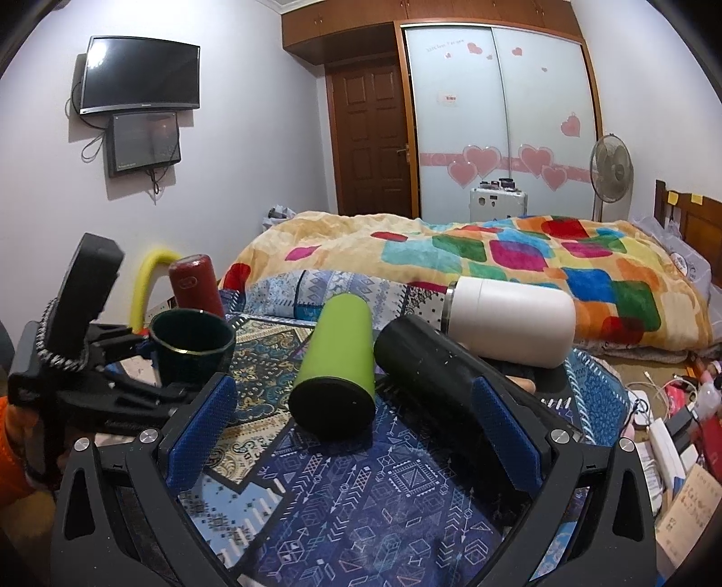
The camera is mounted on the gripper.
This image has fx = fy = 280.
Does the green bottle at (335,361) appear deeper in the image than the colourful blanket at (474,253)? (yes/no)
No.

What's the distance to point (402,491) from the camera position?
0.154 m.

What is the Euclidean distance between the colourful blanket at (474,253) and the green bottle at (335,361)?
0.564 m.

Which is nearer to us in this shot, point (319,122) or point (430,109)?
Point (430,109).

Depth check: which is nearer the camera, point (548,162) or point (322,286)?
Point (322,286).

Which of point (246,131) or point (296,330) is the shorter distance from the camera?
Point (296,330).

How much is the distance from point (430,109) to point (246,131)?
1.322 m.

